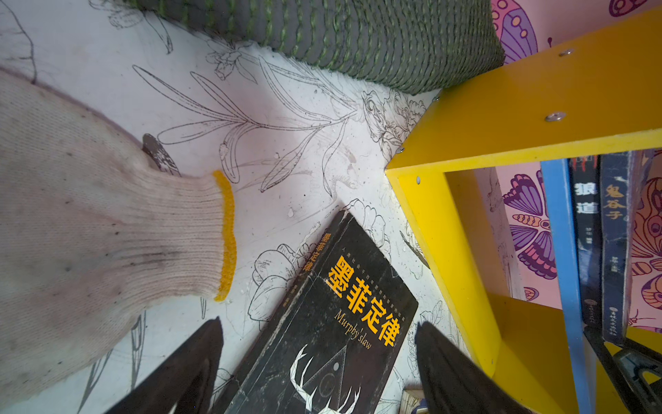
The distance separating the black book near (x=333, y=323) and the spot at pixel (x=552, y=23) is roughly 56.7 cm.
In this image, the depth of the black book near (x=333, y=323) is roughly 19.8 cm.
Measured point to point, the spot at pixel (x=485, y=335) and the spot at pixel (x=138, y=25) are 61.9 cm apart.
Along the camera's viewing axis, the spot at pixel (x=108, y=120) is 12.3 cm out.
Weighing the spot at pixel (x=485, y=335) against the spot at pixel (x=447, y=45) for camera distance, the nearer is the spot at pixel (x=447, y=45).
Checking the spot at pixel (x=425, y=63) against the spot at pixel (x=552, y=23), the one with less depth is the spot at pixel (x=425, y=63).
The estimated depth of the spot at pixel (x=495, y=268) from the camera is 49.3 cm.
